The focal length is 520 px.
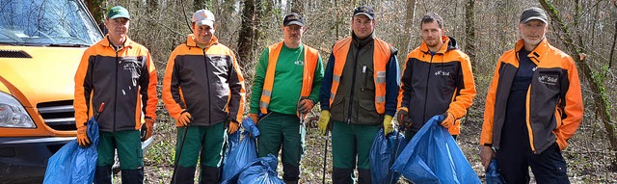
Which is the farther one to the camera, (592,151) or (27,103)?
(592,151)

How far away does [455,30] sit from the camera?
14.2 metres

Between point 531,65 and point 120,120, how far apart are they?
3215 mm

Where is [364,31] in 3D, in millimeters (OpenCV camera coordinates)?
(500, -539, 4570)

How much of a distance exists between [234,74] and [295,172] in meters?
1.09

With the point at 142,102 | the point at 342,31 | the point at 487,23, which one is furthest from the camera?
the point at 487,23

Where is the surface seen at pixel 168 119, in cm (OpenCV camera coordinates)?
(-235, 47, 865)

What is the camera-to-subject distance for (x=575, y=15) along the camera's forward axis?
269 inches

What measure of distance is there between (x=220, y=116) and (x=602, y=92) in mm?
4565

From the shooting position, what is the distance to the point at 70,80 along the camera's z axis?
446 cm

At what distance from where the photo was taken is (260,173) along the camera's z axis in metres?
4.28

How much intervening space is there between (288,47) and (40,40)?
2353 mm

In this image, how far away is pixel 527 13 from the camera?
3840 mm

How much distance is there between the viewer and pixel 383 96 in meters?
4.54

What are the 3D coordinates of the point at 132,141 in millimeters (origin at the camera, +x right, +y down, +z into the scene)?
(-1452, 406, 4254)

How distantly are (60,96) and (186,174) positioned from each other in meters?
1.23

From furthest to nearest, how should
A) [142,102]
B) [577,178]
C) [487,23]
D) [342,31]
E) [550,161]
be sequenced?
[487,23]
[342,31]
[577,178]
[142,102]
[550,161]

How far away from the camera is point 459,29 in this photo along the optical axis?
47.5 feet

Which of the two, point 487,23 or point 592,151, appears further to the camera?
point 487,23

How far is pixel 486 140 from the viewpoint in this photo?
162 inches

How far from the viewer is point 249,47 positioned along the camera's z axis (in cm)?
953

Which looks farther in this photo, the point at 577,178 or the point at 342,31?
the point at 342,31

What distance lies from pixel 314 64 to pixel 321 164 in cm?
254
